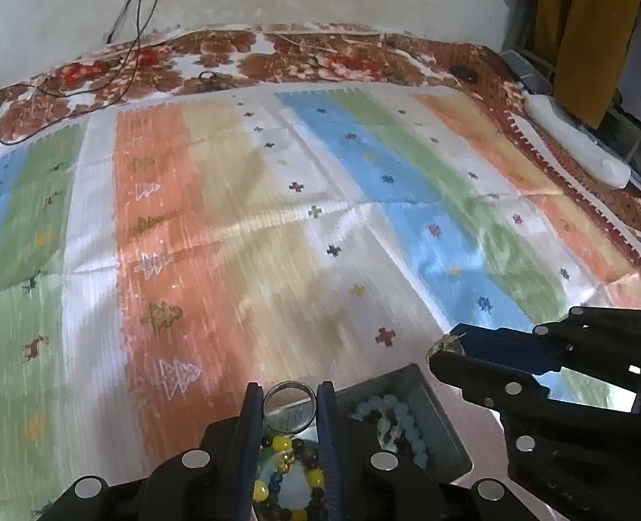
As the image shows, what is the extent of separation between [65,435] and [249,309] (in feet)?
0.673

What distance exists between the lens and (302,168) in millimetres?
478

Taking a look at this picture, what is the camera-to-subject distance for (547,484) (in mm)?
74

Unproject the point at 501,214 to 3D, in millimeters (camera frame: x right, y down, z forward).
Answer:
(285, -79, 500)

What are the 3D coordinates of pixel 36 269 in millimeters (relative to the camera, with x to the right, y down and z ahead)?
(-317, -2, 303)

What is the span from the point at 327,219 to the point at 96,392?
0.305 m

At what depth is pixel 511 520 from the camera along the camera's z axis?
0.050 m

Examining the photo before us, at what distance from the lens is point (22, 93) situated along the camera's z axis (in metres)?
0.572

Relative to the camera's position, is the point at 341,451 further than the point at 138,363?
No

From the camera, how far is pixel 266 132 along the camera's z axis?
1.779 ft

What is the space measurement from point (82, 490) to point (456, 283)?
0.395 metres

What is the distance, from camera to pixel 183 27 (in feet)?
2.490

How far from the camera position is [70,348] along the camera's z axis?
0.841 feet

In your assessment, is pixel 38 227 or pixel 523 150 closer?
pixel 38 227

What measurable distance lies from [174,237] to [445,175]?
1.379ft

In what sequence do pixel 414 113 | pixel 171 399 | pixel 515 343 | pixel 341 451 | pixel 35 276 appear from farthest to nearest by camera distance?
pixel 414 113, pixel 35 276, pixel 171 399, pixel 515 343, pixel 341 451

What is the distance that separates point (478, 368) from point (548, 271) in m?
0.396

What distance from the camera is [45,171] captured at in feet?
1.390

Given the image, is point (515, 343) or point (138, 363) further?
point (138, 363)

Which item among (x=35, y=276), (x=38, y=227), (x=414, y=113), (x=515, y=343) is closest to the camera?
(x=515, y=343)

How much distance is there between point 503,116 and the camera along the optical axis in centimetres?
80.0

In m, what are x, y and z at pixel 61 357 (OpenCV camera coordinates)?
(-0.235, 0.082, 0.248)

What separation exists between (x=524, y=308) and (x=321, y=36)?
0.865 m
